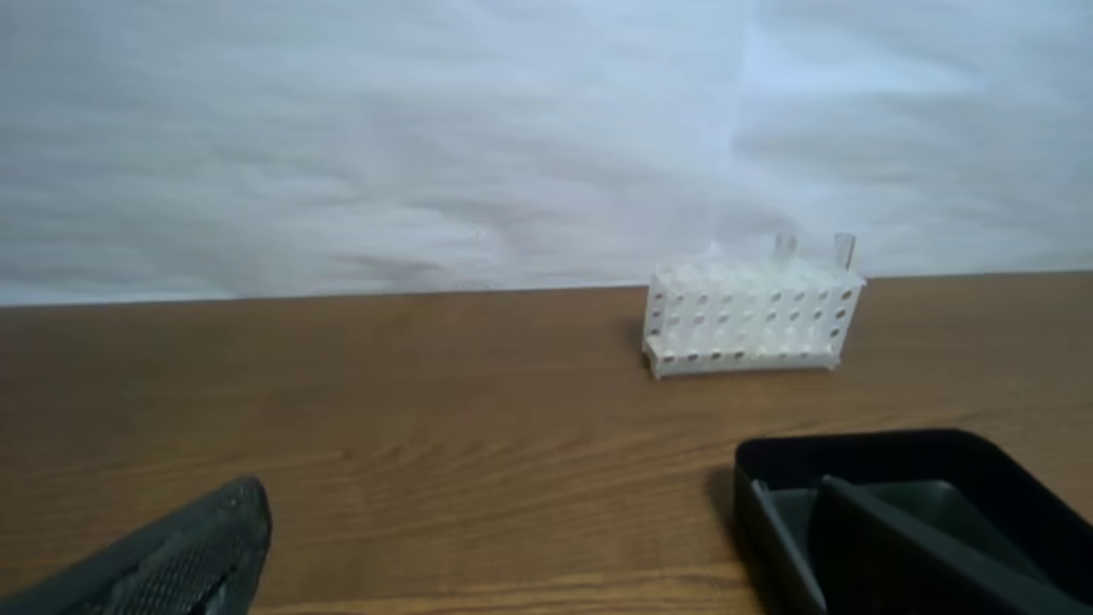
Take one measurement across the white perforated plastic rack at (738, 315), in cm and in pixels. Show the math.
Physical size ≈ 19.1 cm
Edge pixels: (645, 311), (858, 298)
Apparent size = sqrt((858 - 645)^2 + (311 - 298)^2) = 213 px
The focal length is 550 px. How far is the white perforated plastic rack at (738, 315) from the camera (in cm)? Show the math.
Distance from the camera = focal length * physical size / apparent size = 550 * 19.1 / 213 = 49.3 cm
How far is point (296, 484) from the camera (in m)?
0.383
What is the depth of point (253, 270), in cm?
61.4
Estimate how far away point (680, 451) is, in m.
0.421
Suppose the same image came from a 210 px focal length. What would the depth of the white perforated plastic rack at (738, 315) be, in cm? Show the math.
Distance from the camera = focal length * physical size / apparent size = 210 * 19.1 / 213 = 18.8 cm
